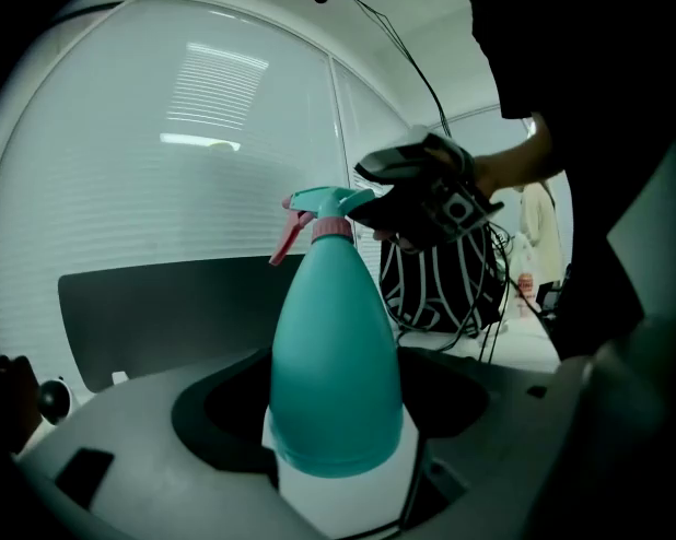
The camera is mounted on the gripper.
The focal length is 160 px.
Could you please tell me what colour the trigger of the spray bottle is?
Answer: The trigger is pink.
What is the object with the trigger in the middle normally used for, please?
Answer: Spraying liquid
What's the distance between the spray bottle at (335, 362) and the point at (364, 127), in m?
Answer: 1.153 metres.
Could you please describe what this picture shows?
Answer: A teal spray bottle with a pink trigger stands in front of the camera, while a person's arm holds a dark device beside a black and white patterned bag, with a frosted glass partition behind.
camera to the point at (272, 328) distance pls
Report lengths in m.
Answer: 0.381 metres.
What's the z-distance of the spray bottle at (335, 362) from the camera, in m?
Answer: 0.062 metres.
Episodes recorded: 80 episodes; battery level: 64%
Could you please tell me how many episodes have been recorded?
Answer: 80 episodes have been recorded.
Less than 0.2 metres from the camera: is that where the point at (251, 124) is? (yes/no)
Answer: No.
